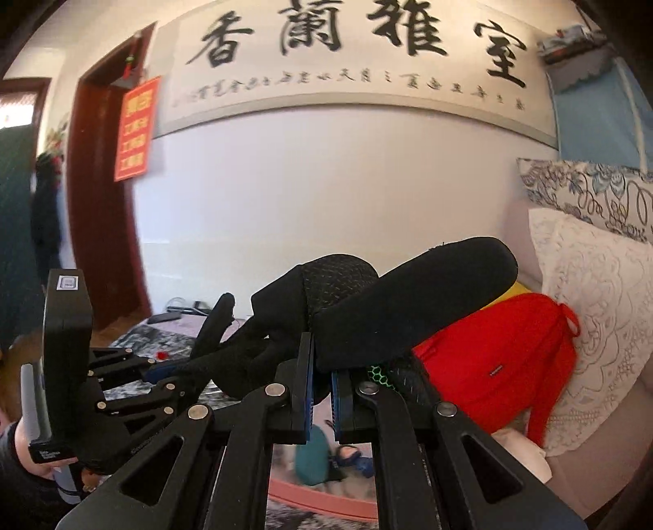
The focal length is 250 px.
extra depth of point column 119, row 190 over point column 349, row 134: 32.2 centimetres
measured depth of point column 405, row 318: 7.8 centimetres
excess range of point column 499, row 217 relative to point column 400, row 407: 72.0 centimetres
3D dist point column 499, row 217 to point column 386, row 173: 48.9 centimetres
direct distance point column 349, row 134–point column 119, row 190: 139.7 centimetres
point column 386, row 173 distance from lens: 82.7 centimetres
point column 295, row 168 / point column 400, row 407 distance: 93.1 centimetres
